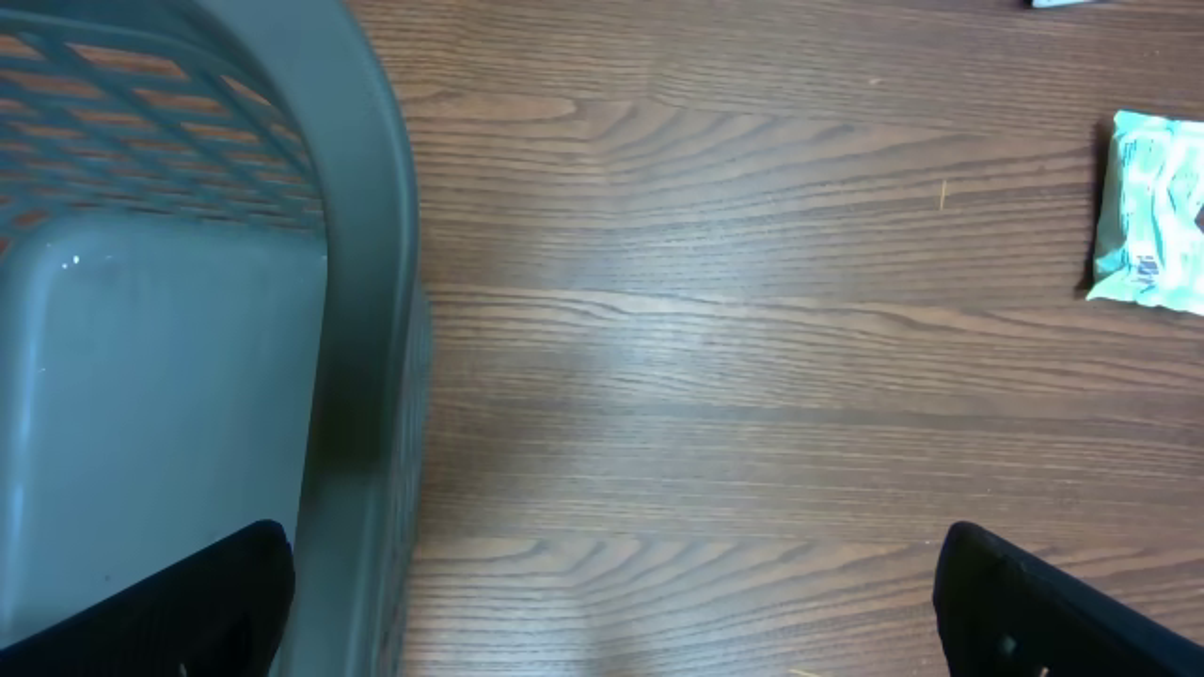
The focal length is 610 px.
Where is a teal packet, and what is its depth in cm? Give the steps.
Pixel: (1148, 232)
Endpoints: (1145, 306), (1170, 121)
Apparent size = sqrt((1170 - 1145)^2 + (306 - 121)^2) = 187 px
Real size: about 12.2 cm
Distance = focal length * real size / apparent size = 610 * 12.2 / 187 = 39.8 cm
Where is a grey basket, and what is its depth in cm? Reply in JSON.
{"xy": [211, 194], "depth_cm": 29.1}
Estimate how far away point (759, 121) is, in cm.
40.3
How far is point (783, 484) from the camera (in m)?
0.410
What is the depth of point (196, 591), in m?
0.076
